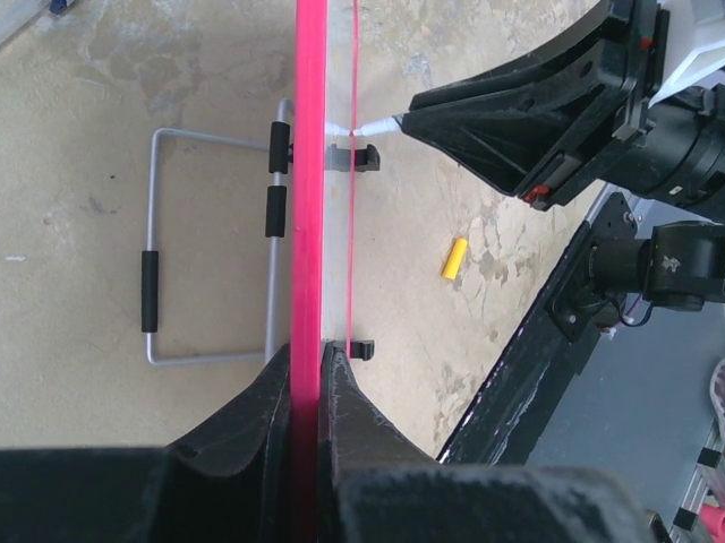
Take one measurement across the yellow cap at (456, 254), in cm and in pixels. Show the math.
Real span ≈ 4.2 cm
Endpoints: (447, 278), (463, 238)
Span in pixels = √((463 - 447)² + (278 - 238)²) = 43 px
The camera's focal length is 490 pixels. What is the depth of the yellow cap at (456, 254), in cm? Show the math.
Depth = focal length × real span / span in pixels = 490 × 4.2 / 43 = 47.9 cm
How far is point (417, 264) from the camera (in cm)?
44.3
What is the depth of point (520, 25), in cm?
50.5
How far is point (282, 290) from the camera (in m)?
0.365
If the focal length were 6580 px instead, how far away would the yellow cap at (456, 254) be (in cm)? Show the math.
Depth = focal length × real span / span in pixels = 6580 × 4.2 / 43 = 642.7 cm
